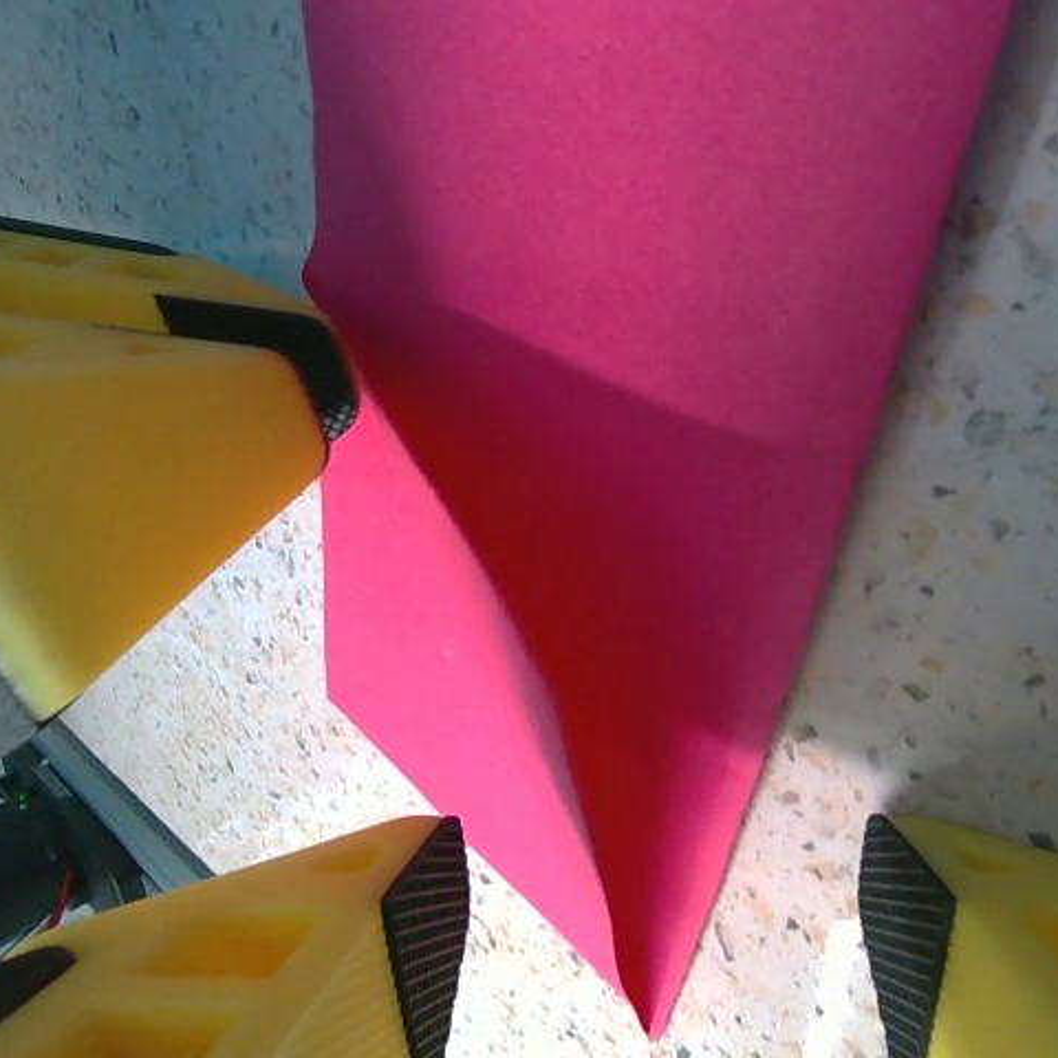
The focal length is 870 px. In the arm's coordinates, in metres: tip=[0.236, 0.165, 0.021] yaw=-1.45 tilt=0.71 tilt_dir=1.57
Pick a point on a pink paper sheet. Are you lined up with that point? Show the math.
Pink paper sheet: at (616, 270)
Spot straight below the gripper: (746, 788)
Gap right in the image ≈ -0.018 m
Gap up in the image ≈ 0.059 m
Image right, in the arm's axes = (cos(yaw), sin(yaw)) = (cos(-1.45), sin(-1.45)) = (0.121, -0.993)
Image up, in the arm's axes = (-sin(yaw), cos(yaw)) = (0.993, 0.121)
Move = gap right * image right + gap up * image up = -0.018 * (0.121, -0.993) + 0.059 * (0.993, 0.121) = (0.056, 0.025) m
New position = tip + move = (0.236, 0.165) + (0.056, 0.025) = (0.292, 0.190) m
Length of the move = sqrt(0.056^2 + 0.025^2) = 0.061 m
Lined up (within 0.02 m)? 0.061 >= 0.02, so no
